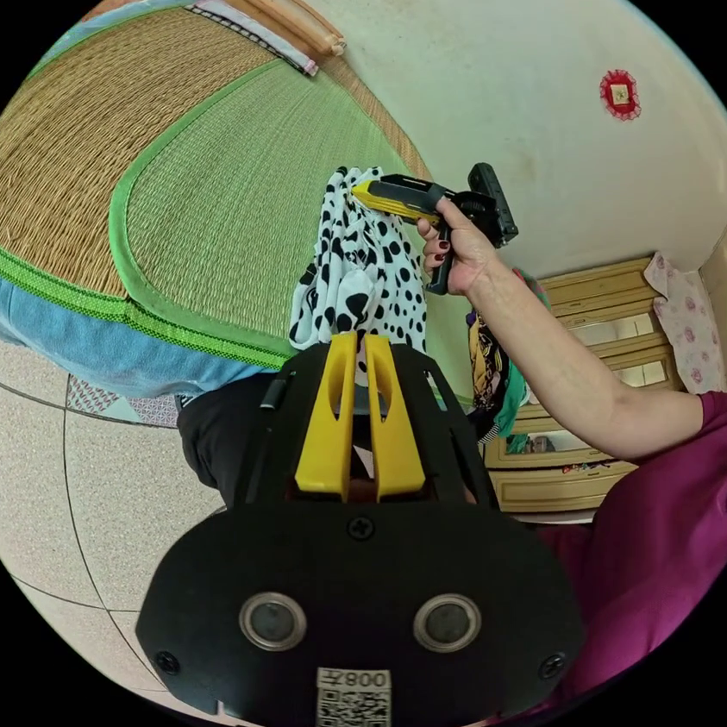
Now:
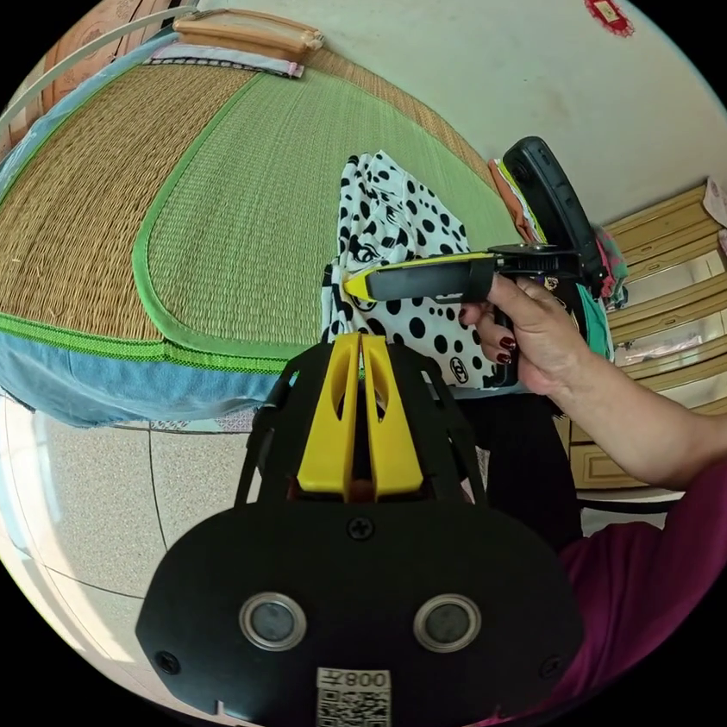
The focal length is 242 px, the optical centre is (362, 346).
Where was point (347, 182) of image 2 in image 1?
[332, 189]
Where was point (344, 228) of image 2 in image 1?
[327, 230]
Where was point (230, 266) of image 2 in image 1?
[212, 237]
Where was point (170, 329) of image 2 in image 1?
[136, 288]
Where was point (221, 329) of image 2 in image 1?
[191, 301]
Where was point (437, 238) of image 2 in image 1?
[400, 261]
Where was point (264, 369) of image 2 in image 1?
[229, 353]
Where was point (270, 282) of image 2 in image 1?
[248, 264]
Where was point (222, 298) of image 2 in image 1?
[197, 268]
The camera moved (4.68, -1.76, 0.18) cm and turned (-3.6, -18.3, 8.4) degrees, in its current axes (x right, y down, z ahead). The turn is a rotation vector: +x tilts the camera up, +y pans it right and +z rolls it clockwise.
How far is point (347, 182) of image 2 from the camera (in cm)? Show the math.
In image 1: (332, 189)
Lens distortion: too large to triangulate
Depth by eye ≈ 33.5 cm
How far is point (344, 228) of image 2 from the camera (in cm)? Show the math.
In image 1: (327, 230)
Lens distortion: too large to triangulate
Depth by eye ≈ 30.5 cm
